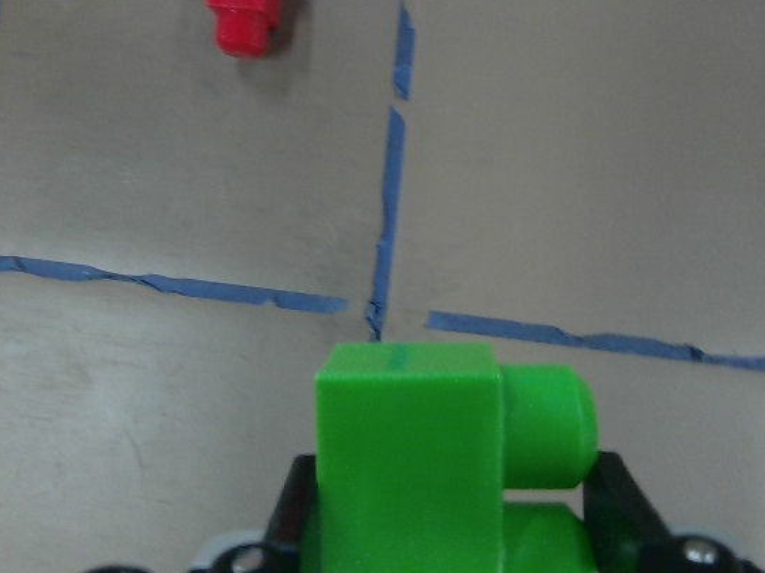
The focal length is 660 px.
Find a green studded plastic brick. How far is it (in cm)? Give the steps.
Pixel: (429, 427)
Edges: (317, 466), (590, 466)
Apparent size = 590 - 317 = 273 px
Physical size ≈ 5.9 cm
Distance = focal length × physical size / apparent size = 660 × 5.9 / 273 = 14.3 cm
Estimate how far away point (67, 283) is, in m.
0.38
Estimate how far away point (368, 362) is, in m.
0.15
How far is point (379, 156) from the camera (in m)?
0.37
